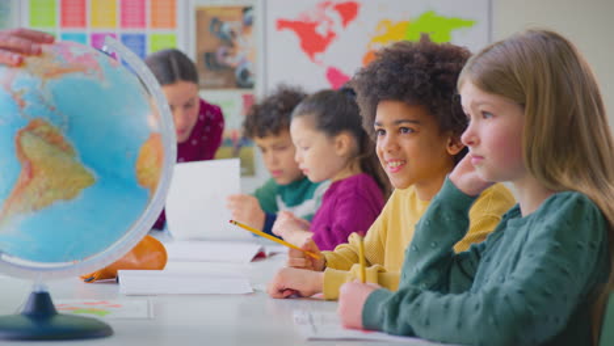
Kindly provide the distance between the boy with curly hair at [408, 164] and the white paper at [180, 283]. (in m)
0.49
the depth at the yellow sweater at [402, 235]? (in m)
2.47
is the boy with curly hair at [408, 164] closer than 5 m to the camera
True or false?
True
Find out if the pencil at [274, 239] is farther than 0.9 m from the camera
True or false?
True
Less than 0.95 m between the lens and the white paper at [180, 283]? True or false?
False
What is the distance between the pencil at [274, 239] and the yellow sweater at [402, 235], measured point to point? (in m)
0.40
